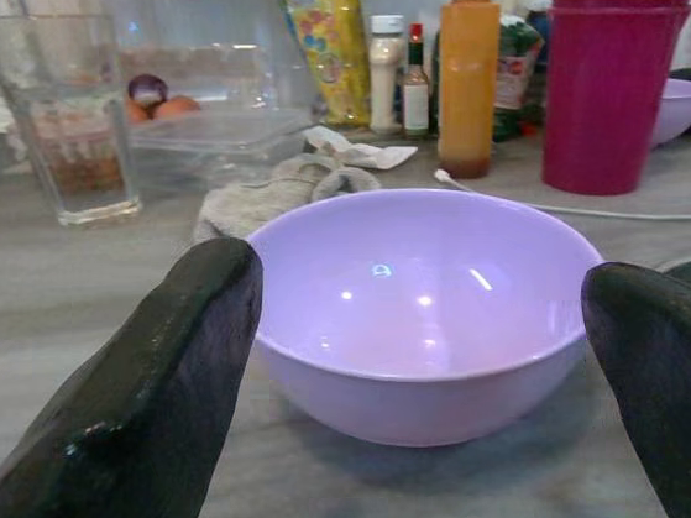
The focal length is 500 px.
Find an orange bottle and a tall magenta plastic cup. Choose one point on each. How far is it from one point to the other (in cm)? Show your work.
Orange bottle: at (471, 15), depth ≈ 41.9 cm
Tall magenta plastic cup: at (612, 55), depth ≈ 38.3 cm
Gap across the image ≈ 11.3 cm
Depth gap = 41.9 - 38.3 = 3.6 cm
Total distance = sqrt(gap across the image^2 + depth gap^2) = sqrt(11.3^2 + 3.6^2) = 11.9 cm
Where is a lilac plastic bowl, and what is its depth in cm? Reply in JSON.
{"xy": [422, 322], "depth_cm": 25.0}
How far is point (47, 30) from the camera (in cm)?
32.3
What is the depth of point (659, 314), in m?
0.077
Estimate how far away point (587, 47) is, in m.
0.389
